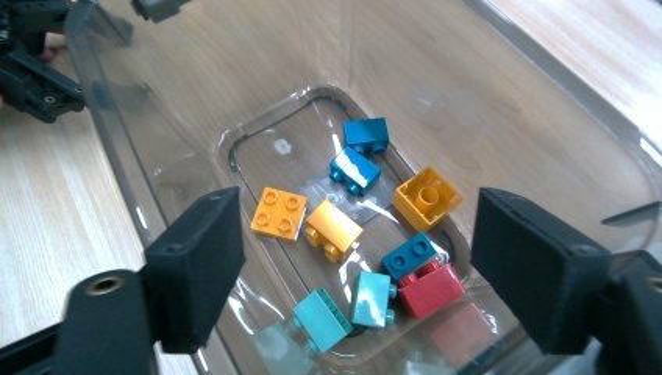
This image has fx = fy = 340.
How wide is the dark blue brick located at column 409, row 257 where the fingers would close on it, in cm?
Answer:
1.6 cm.
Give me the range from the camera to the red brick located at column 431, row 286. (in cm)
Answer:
19.0 cm.
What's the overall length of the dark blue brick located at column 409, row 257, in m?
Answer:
0.030 m.
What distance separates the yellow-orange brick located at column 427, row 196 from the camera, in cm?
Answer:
23.1 cm.
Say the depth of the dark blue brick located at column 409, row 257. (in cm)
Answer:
20.7 cm.
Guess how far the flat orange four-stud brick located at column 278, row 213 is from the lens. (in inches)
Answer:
9.2 in.
